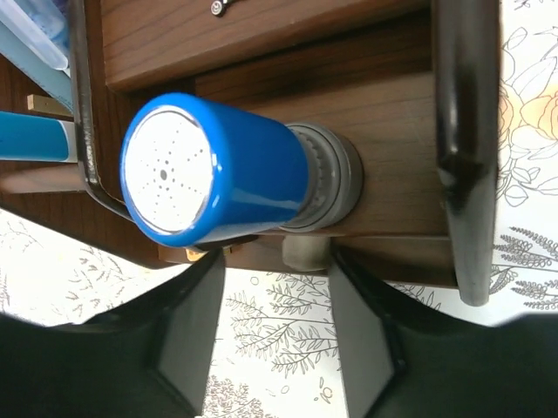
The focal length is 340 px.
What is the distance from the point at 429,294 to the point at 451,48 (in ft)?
0.509

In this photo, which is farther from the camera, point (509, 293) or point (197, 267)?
point (509, 293)

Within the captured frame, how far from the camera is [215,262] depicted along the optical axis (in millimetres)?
130

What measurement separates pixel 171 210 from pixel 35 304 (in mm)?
427

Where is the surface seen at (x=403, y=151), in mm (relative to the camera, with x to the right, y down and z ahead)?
(35, -17, 97)

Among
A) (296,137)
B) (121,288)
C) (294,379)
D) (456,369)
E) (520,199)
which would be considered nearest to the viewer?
(456,369)

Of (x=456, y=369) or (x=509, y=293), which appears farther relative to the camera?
(x=509, y=293)

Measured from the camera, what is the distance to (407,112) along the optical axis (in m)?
0.094

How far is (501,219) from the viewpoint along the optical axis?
16.1 cm

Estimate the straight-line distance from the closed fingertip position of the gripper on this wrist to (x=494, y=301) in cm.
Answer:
10.8

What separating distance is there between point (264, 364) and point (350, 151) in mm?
181

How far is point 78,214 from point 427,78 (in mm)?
164

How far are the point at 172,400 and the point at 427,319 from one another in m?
0.061

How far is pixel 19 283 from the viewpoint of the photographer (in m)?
0.404

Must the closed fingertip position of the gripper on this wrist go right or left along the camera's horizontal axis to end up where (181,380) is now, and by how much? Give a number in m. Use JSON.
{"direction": "left", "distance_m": 0.023}

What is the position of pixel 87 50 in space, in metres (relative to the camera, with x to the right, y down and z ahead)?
(-0.054, -0.046, 0.096)

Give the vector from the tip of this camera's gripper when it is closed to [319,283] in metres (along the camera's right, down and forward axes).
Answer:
(0.026, 0.024, 0.060)

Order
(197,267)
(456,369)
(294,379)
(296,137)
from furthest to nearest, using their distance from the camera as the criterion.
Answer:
(294,379) > (197,267) > (296,137) > (456,369)

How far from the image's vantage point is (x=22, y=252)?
401mm

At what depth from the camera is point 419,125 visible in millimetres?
93

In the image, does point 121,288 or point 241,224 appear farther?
point 121,288

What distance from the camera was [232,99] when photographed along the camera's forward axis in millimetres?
118

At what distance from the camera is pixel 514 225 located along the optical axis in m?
0.159

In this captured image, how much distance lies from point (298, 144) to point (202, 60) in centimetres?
3.5

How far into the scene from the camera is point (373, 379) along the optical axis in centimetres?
7.9

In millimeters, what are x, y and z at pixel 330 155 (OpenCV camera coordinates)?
(14, -16, 93)

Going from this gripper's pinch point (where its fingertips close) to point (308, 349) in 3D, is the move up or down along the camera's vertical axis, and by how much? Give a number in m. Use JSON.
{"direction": "down", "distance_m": 0.066}
